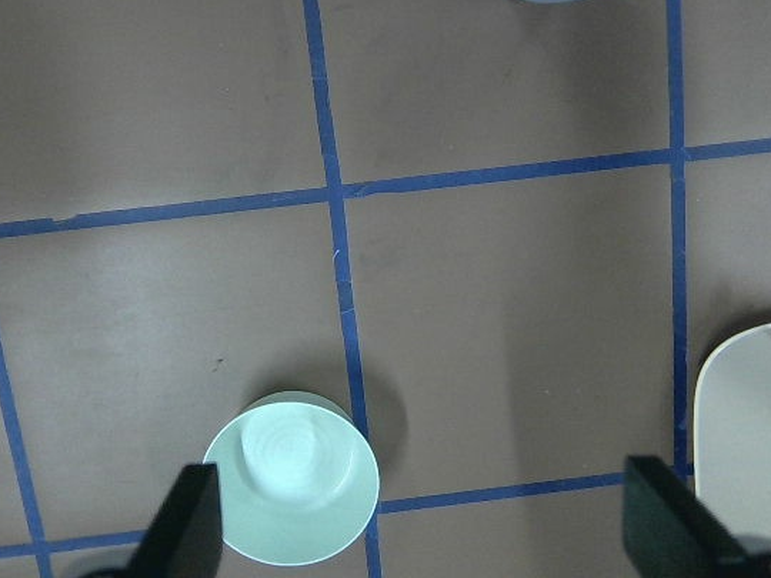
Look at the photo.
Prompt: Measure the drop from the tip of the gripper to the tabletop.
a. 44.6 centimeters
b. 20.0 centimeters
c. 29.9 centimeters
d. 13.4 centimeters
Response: c.

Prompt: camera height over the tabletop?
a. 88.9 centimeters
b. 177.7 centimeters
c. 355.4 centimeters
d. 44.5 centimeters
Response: d.

